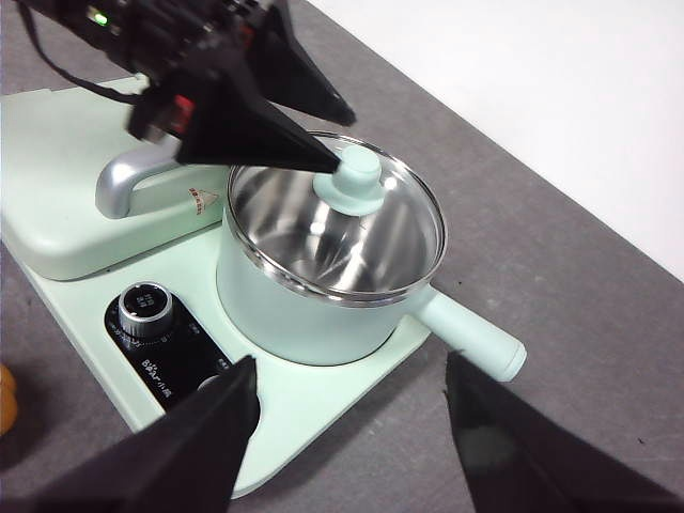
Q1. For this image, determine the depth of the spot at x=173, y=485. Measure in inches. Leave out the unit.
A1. 3.1

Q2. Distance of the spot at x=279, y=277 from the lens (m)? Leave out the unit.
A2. 0.288

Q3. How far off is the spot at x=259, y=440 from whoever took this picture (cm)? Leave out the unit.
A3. 30.5

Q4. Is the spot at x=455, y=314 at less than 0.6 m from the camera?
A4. Yes

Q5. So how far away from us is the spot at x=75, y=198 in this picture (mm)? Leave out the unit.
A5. 342

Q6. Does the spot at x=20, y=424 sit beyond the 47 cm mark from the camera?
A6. No

